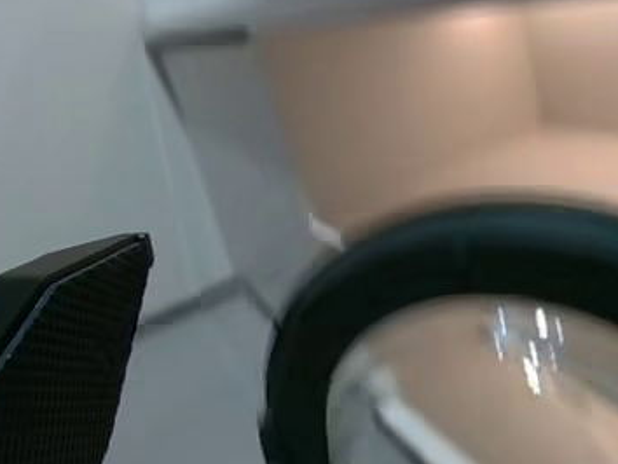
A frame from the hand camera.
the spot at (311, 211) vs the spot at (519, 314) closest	The spot at (519, 314).
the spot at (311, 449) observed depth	0.554m.
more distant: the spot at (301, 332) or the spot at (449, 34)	The spot at (449, 34).
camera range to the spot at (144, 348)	1.825m.
